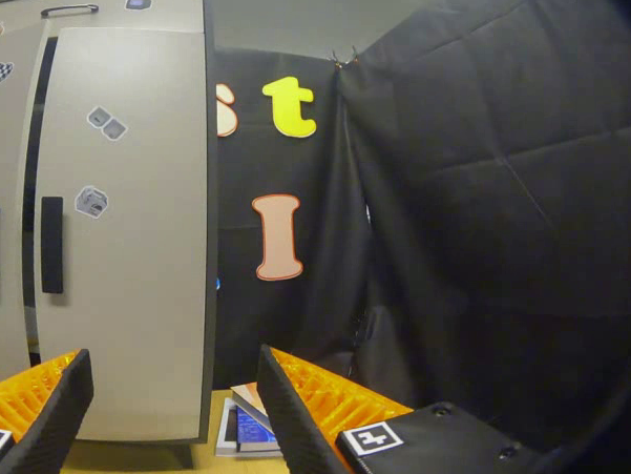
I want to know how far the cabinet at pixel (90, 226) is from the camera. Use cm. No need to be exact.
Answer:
Around 36cm.
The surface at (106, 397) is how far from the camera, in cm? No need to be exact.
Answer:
Roughly 38cm.
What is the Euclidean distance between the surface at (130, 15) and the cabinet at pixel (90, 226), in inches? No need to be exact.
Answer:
Straight line: 17in.
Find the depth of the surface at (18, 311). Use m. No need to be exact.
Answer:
I'd say 0.31m.
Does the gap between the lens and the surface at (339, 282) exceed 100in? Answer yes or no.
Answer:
No.
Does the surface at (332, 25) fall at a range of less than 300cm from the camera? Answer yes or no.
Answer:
Yes.
